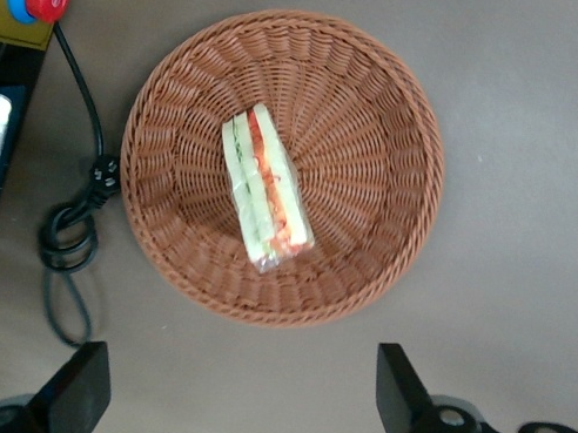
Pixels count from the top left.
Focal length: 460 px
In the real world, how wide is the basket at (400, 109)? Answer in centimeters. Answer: 29.1 centimeters or so.
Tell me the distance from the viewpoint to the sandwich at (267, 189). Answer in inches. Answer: Maybe 14.7 inches.
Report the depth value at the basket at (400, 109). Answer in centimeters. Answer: 41.0 centimeters.
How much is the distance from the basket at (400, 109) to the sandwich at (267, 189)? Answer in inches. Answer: Approximately 5.7 inches.
